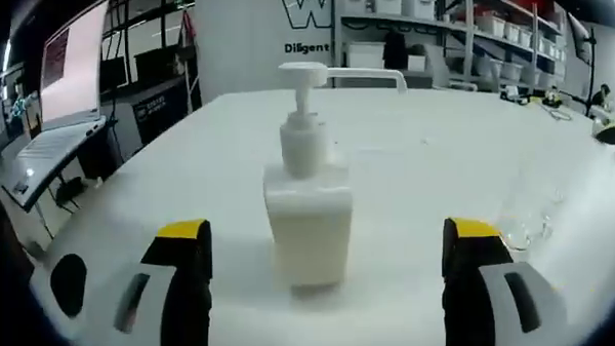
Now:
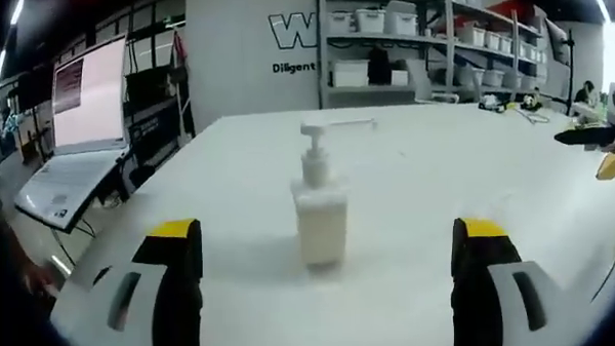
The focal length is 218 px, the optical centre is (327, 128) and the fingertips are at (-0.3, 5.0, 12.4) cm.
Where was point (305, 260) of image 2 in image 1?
[289, 281]
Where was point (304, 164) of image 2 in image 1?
[284, 138]
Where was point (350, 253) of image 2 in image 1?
[352, 270]
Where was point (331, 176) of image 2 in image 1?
[328, 159]
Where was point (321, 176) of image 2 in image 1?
[311, 158]
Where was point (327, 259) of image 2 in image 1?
[322, 282]
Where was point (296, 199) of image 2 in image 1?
[269, 195]
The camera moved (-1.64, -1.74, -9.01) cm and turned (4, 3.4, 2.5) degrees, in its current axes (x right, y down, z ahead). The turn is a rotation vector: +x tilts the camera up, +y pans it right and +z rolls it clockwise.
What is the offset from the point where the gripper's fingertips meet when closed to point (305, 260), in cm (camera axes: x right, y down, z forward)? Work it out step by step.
In image 1: (289, 281)
Lens distortion: too large to triangulate
Depth ≈ 24.4 cm
Right of the camera ≈ -2.8 cm
Down from the camera ≈ 17.1 cm
Offset = (right, down, depth) - fingertips = (-2.8, 17.1, 24.4) - (-0.3, 5.0, 12.4) = (-2.5, 12.1, 12.0) cm
Would the fingertips close on that exact spot? no
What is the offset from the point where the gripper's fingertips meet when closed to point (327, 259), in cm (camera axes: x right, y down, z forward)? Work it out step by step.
In image 1: (322, 282)
Lens distortion: too large to triangulate
Depth ≈ 25.2 cm
Right of the camera ≈ 0.0 cm
Down from the camera ≈ 17.4 cm
Offset = (right, down, depth) - fingertips = (0.0, 17.4, 25.2) - (-0.3, 5.0, 12.4) = (0.3, 12.4, 12.8) cm
Would the fingertips close on that exact spot? no
